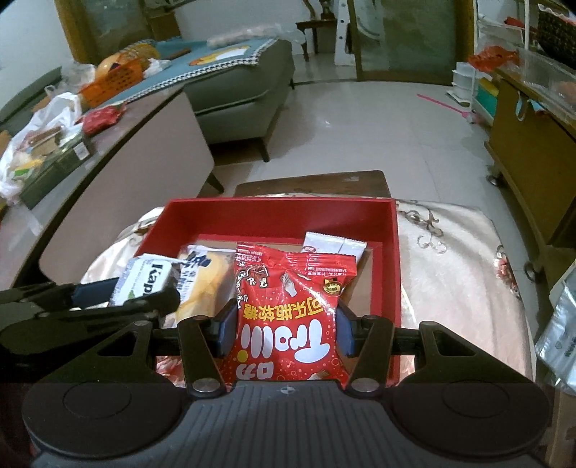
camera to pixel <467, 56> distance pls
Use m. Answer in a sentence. Pixel <467, 56> is at a depth of 1.024m.
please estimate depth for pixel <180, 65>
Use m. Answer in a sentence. The photo places pixel <180, 65> at a depth of 0.751m.
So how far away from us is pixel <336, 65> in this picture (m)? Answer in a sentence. In camera coordinates, pixel <336, 65> has a depth of 1.772m.
